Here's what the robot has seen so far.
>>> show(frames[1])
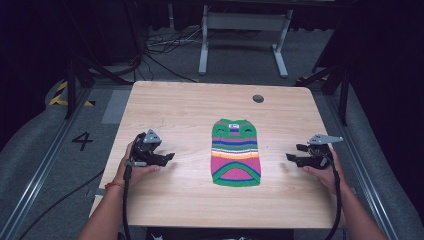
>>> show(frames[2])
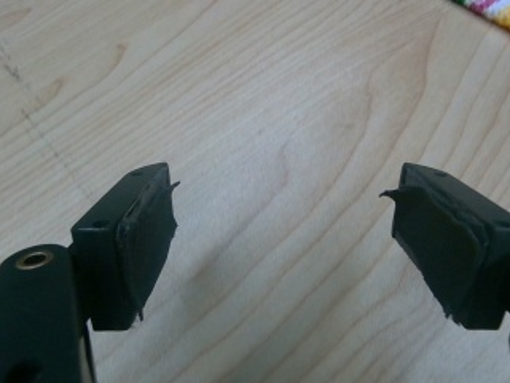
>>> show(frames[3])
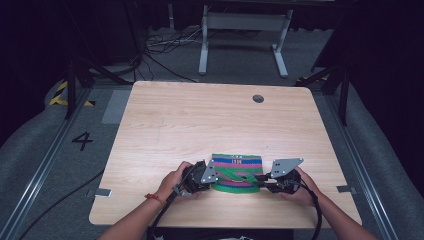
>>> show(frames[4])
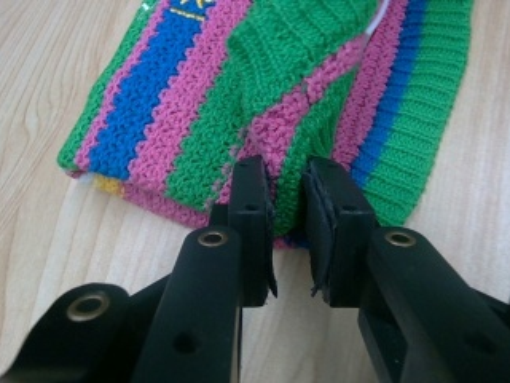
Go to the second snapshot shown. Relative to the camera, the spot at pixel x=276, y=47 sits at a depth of 6.6 inches.
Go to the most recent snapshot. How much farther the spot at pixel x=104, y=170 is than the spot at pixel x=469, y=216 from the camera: 1.1 inches.
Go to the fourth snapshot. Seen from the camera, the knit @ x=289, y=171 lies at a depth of 3.9 inches.
